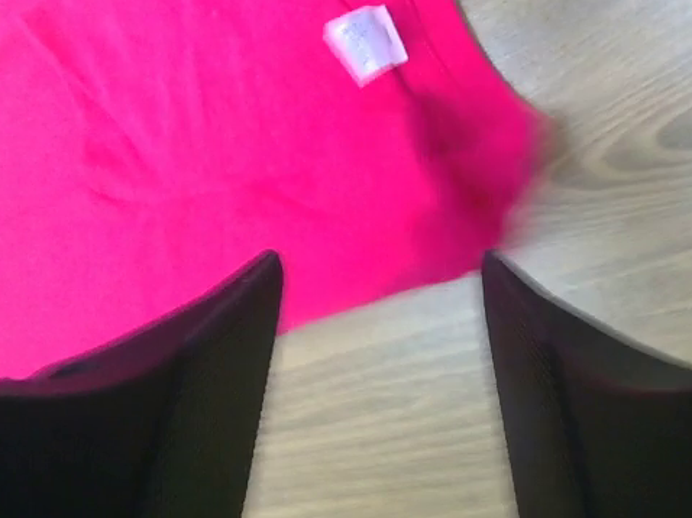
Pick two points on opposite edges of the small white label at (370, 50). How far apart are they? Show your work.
Actual size ~ 2.7 cm
Edge pixels: (349, 12), (382, 71)
Apparent size = sqrt((382 - 349)**2 + (71 - 12)**2) = 68 px
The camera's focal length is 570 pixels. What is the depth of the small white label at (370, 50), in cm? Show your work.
Depth = focal length * actual size / apparent size = 570 * 2.7 / 68 = 22.6 cm
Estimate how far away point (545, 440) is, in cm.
8.1
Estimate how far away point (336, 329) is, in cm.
28.9
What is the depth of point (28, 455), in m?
0.053
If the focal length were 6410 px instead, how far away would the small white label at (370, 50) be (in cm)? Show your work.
Depth = focal length * actual size / apparent size = 6410 * 2.7 / 68 = 254.5 cm
